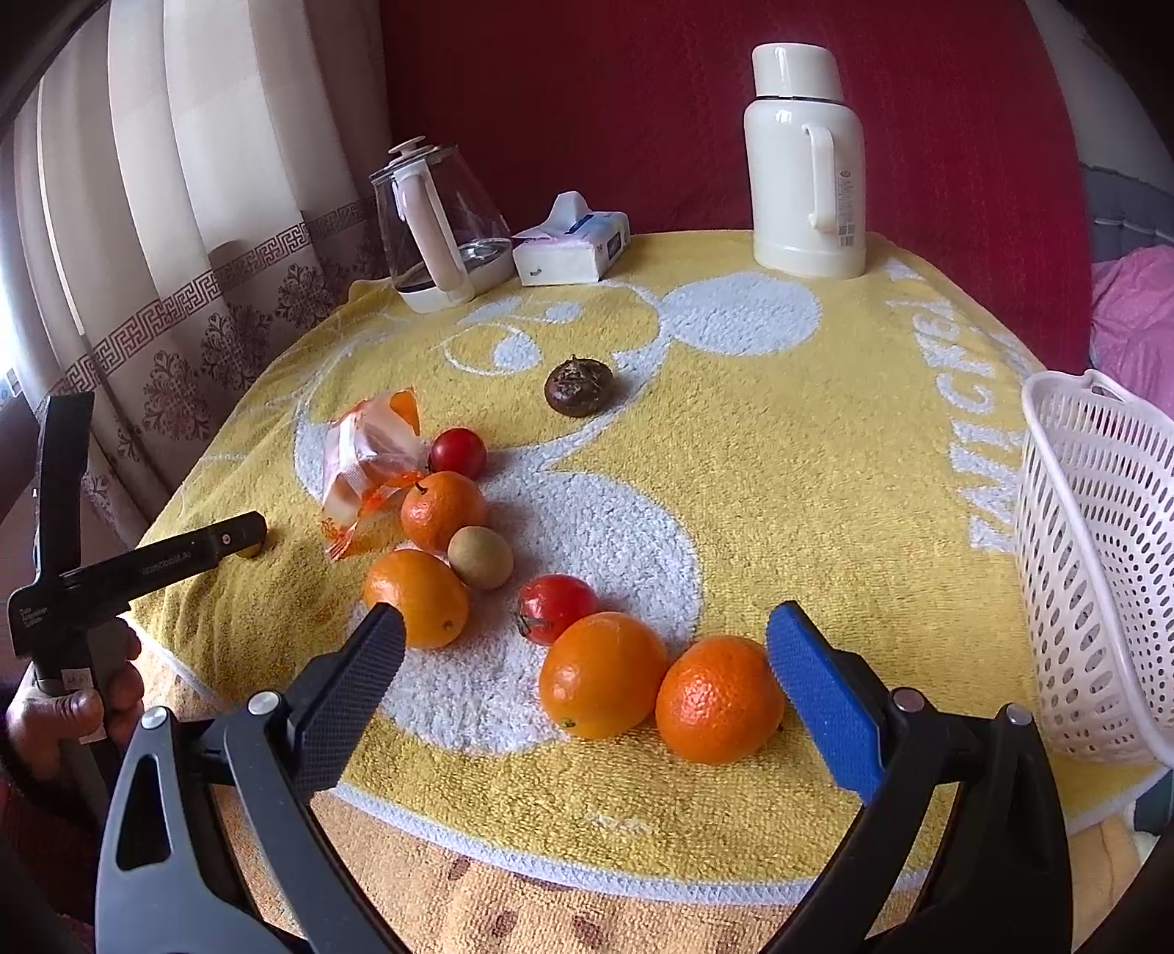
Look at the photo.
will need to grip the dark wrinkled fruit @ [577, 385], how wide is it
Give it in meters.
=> 0.038 meters.
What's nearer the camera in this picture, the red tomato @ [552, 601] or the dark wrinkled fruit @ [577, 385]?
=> The red tomato.
